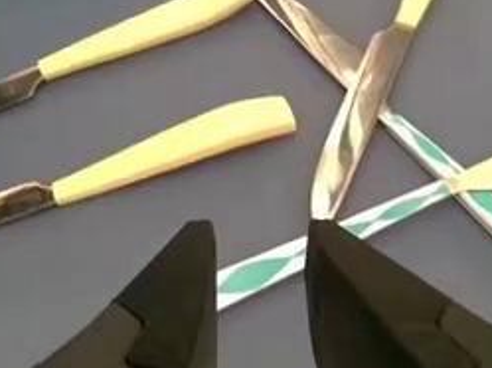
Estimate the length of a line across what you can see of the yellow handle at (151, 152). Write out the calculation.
Physical size ≈ 10.9 cm
Edge pixels: (52, 184), (289, 109)
Size in pixels = √((289 - 52)² + (184 - 109)²) = 249 px
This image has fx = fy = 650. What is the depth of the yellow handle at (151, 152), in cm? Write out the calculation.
Depth = focal length · physical size / size in pixels = 650 · 10.9 / 249 = 28.5 cm
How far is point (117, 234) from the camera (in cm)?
27.3
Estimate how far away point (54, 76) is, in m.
0.31
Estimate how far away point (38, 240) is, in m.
0.28
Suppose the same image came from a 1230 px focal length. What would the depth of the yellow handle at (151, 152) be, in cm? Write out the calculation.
Depth = focal length · physical size / size in pixels = 1230 · 10.9 / 249 = 53.8 cm
